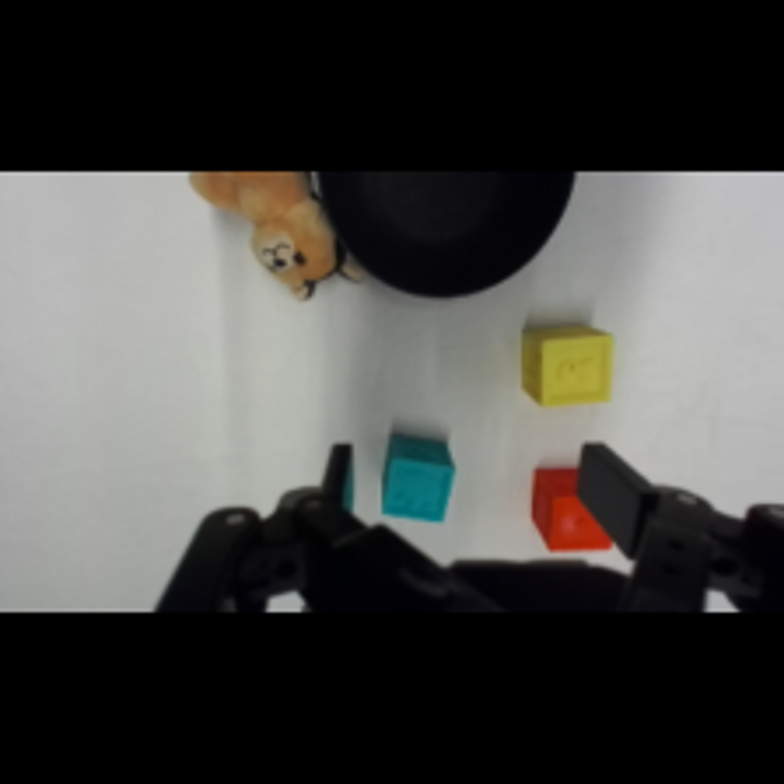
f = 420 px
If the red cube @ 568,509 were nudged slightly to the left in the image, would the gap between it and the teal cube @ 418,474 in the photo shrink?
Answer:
yes
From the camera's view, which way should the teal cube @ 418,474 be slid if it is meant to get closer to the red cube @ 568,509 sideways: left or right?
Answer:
right
